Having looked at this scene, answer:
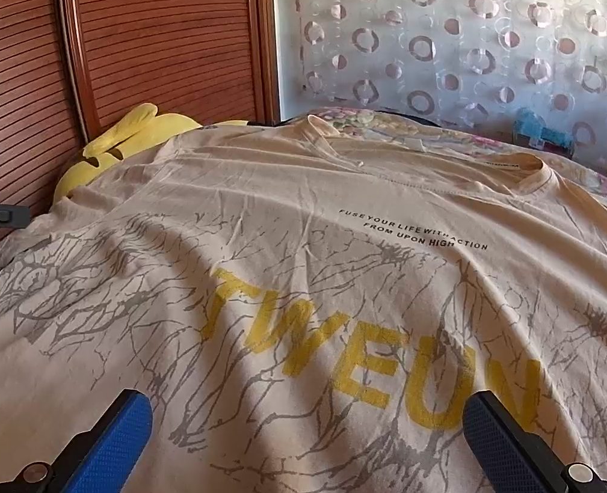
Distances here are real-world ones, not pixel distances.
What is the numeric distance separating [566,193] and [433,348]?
241 millimetres

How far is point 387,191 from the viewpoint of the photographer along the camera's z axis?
1.008 ft

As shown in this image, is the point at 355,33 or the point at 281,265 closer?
the point at 281,265

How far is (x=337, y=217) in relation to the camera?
0.908 feet

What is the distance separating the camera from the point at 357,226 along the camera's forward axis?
264 millimetres

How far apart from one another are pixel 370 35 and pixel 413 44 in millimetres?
239

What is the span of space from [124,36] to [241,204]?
2.482 ft

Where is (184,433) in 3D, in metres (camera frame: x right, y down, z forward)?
(-0.050, 0.077, 0.135)

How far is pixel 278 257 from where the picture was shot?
24.0 cm

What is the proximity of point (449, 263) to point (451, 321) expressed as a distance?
52 mm

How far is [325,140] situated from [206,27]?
0.850 meters

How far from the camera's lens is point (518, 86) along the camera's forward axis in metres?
1.549

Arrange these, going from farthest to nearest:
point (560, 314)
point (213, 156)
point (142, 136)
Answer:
point (142, 136), point (213, 156), point (560, 314)

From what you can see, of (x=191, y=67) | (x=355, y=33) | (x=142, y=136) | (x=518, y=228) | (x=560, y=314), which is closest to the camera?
(x=560, y=314)

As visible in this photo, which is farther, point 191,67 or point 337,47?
point 337,47

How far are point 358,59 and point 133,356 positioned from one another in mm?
2096

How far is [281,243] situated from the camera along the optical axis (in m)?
0.252

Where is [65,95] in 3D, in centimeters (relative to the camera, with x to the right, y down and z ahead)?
(-53.4, -35.8, 66.6)

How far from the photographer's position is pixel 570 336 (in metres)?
0.170

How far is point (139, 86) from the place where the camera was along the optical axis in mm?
820

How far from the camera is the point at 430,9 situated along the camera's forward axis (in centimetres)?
155.4

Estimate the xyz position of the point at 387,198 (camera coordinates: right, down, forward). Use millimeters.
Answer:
(68, -40, 297)

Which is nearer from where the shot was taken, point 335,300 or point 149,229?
point 335,300
